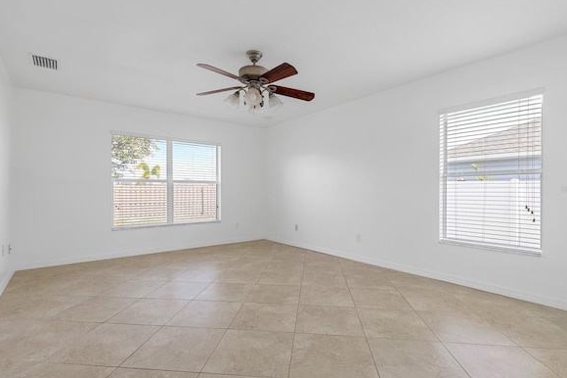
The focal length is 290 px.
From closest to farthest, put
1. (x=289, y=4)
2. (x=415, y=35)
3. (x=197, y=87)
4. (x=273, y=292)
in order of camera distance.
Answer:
(x=289, y=4)
(x=415, y=35)
(x=273, y=292)
(x=197, y=87)

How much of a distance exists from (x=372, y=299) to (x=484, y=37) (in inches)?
111

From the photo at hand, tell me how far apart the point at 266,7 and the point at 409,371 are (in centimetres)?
282

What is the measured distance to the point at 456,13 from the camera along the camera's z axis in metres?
2.42

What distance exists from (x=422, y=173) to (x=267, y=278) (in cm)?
249

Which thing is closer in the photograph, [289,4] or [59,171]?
[289,4]

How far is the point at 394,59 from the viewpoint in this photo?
3.27 metres

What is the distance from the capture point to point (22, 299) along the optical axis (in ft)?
9.99

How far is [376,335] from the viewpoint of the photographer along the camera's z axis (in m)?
2.29

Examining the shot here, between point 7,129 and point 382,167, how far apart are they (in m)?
5.16

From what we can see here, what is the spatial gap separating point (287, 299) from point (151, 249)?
3276 mm

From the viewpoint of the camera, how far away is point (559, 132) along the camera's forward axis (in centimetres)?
281

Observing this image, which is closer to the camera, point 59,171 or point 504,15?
point 504,15

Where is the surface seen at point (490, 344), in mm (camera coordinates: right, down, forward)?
(1536, 1151, 2154)

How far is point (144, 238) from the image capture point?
17.0 ft

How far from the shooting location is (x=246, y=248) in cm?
569

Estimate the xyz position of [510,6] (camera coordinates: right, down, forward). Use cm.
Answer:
(183, -147, 233)

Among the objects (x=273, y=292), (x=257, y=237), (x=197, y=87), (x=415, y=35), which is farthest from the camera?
(x=257, y=237)

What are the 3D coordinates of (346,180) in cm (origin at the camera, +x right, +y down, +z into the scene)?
(107, -14, 490)

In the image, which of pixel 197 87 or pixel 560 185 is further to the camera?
pixel 197 87

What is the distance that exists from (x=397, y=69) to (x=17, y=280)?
17.8 feet

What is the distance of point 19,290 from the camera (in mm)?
3311

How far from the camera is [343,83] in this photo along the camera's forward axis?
13.1 ft
